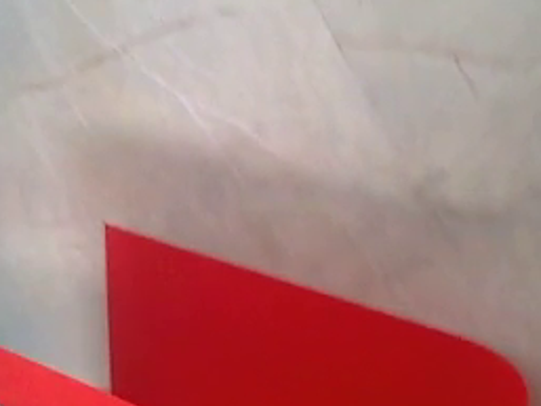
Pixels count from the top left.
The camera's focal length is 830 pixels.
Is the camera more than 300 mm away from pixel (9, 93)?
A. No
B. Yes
A
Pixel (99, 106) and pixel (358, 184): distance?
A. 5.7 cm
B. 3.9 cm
A
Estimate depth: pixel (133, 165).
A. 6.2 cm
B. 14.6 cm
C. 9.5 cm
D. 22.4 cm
B
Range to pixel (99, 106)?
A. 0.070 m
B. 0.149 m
B
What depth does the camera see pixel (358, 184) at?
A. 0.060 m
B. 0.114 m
B
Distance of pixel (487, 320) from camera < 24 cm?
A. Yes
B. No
A
